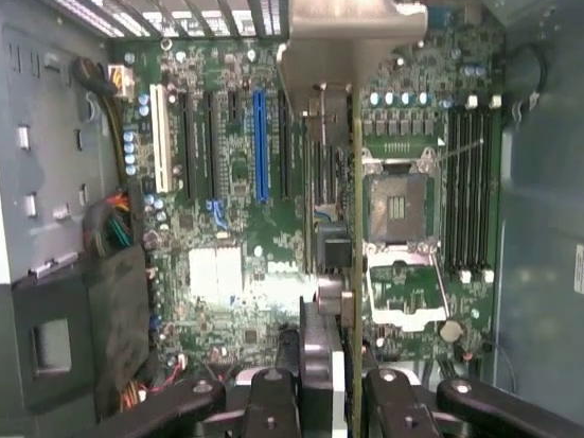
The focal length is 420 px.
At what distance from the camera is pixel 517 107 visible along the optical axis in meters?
0.329

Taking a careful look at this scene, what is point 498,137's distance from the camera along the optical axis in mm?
353

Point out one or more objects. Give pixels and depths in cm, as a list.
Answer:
- motherboard [227, 273]: 36.4 cm

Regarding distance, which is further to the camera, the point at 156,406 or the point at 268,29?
the point at 268,29

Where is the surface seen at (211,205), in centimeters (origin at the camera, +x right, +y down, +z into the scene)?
(-6.7, -1.2, 34.9)

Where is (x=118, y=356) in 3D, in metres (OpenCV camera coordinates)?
(-0.121, 0.096, 0.292)

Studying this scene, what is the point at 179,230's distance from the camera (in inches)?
14.28

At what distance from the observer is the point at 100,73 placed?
0.307 m

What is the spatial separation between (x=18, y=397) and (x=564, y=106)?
1.226 ft

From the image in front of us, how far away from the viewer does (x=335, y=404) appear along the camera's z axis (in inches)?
4.26

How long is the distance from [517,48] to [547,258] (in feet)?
0.540

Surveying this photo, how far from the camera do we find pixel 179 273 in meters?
0.368

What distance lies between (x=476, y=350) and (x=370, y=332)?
0.103m

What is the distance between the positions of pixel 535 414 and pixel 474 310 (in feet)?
1.025

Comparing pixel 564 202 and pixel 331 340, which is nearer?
pixel 331 340

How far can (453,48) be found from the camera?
34.2 cm

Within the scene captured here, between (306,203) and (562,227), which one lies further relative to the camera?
(306,203)

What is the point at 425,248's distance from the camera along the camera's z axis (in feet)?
1.184
